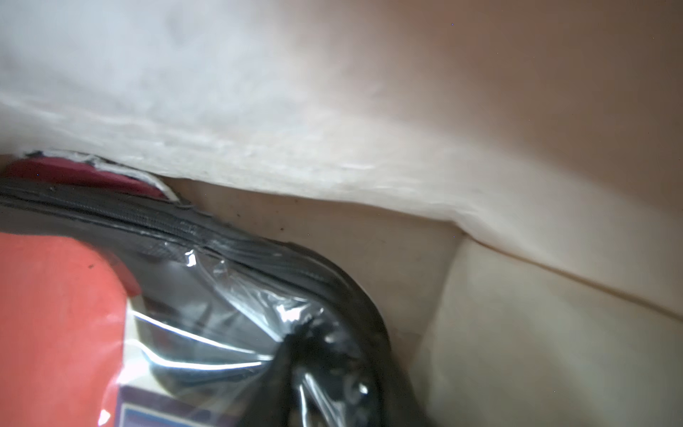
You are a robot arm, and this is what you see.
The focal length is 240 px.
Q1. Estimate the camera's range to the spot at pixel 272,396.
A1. It's 0.064 m away.

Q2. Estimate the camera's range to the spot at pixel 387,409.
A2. It's 0.063 m away.

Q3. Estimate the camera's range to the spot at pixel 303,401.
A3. It's 0.090 m away.

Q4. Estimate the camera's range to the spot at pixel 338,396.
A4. It's 0.082 m away.

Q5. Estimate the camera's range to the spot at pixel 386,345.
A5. It's 0.088 m away.

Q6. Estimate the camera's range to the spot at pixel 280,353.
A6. It's 0.080 m away.

